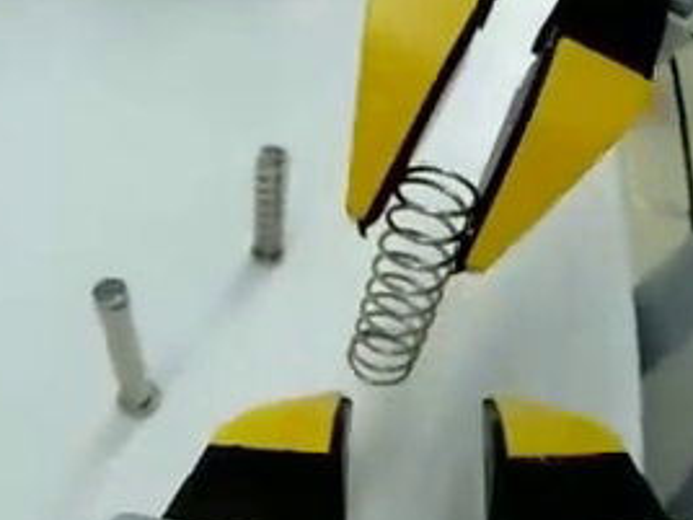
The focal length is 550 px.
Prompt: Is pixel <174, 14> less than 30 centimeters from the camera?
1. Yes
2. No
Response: 2. No

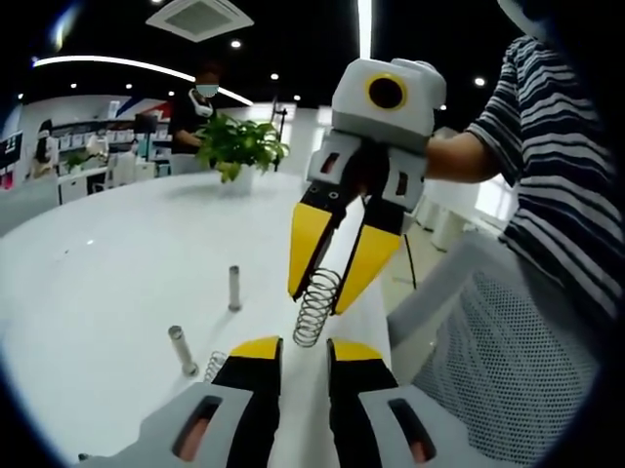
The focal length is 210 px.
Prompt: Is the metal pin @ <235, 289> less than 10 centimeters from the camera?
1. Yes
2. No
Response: 2. No

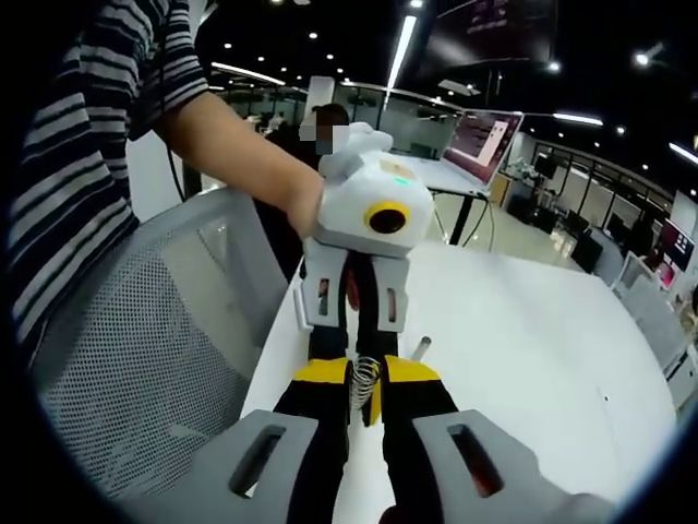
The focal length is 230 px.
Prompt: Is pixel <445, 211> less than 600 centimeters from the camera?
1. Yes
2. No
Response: 1. Yes

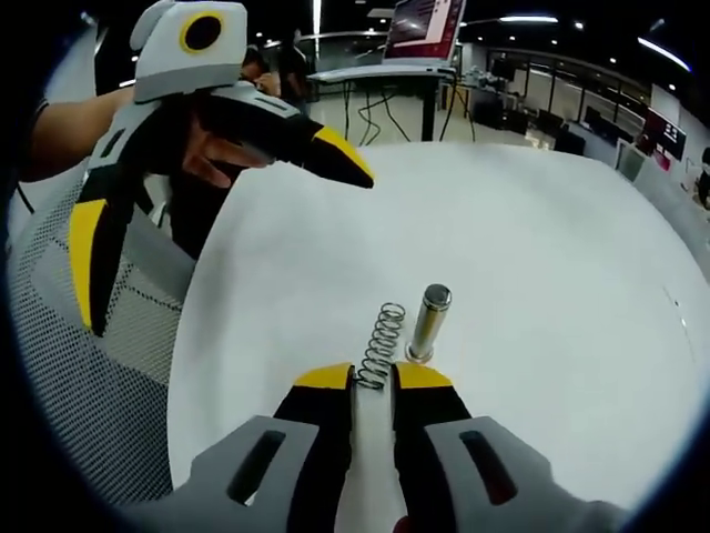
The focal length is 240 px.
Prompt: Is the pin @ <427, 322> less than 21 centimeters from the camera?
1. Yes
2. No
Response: 1. Yes

